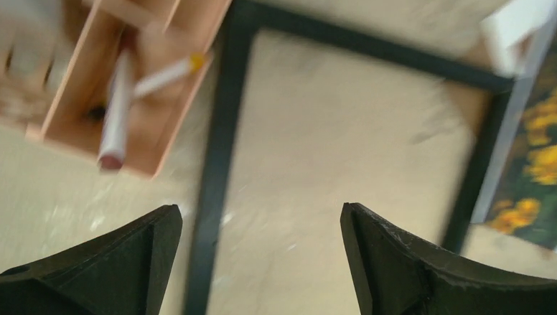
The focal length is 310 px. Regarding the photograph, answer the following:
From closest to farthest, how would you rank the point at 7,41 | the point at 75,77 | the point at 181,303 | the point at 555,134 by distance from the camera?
the point at 75,77
the point at 7,41
the point at 181,303
the point at 555,134

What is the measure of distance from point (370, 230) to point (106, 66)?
0.713ft

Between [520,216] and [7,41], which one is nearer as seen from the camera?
[7,41]

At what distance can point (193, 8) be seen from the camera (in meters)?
0.210

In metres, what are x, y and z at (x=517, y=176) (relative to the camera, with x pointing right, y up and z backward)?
(0.334, -0.027, -0.426)

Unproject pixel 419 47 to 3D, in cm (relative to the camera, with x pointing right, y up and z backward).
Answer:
(14.8, 11.5, -32.2)

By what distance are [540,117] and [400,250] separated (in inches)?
18.08

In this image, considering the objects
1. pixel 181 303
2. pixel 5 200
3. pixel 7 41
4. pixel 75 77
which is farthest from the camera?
pixel 181 303

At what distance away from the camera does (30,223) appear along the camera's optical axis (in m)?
0.248

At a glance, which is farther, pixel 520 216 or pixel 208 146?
pixel 520 216

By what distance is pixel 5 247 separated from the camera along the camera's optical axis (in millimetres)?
247

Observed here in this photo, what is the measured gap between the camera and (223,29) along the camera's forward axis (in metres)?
0.256

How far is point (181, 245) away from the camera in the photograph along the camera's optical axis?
0.967 feet

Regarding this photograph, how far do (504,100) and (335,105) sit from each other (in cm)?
23.9

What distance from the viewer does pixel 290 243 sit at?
33.4 cm

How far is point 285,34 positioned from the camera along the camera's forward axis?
27.6 cm

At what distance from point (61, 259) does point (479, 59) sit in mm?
423

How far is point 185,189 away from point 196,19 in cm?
14.6

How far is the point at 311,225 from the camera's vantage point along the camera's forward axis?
33.8cm

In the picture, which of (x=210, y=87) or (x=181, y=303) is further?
(x=181, y=303)

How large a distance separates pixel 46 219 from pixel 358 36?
0.321 metres

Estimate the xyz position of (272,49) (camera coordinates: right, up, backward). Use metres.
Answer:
(-0.006, 0.097, -0.277)

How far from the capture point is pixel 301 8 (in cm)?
27.5
